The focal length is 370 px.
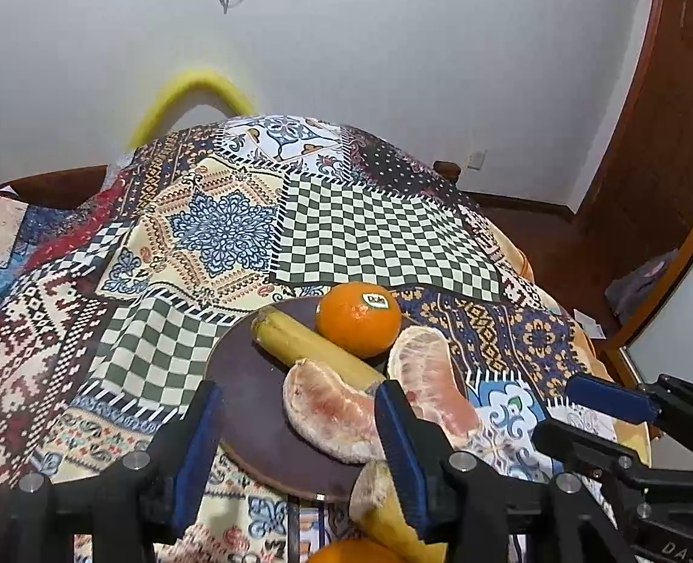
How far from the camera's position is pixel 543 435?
5.52 inches

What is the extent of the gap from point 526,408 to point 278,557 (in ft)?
0.73

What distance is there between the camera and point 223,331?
0.30 meters

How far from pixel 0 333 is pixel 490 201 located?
6.670ft

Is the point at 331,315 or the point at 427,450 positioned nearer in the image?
the point at 427,450

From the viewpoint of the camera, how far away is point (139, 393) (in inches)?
8.68

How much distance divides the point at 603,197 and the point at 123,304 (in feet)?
7.46

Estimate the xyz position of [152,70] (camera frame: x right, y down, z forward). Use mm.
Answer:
(-644, -745, 1011)

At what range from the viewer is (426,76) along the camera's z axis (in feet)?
4.32

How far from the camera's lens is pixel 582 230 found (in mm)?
1909

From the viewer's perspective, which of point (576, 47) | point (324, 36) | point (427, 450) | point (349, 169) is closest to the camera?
point (427, 450)

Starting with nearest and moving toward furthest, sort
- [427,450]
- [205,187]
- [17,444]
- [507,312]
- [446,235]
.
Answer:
[427,450] < [17,444] < [507,312] < [205,187] < [446,235]

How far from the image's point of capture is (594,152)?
5.791 feet

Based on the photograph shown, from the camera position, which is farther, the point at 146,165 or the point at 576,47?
the point at 576,47

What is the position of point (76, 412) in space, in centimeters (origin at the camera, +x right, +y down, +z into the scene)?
(-16.7, 8.2, 17.8)

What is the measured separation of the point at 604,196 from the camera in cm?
171.7

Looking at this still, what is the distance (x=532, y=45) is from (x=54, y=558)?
74.45 inches

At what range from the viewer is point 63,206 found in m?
0.65

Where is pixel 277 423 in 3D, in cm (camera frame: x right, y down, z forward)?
(-4.5, 9.6, 23.5)

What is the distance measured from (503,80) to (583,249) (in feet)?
3.49

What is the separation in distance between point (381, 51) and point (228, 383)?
1.36 meters

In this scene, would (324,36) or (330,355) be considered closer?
(330,355)

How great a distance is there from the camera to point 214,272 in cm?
34.6
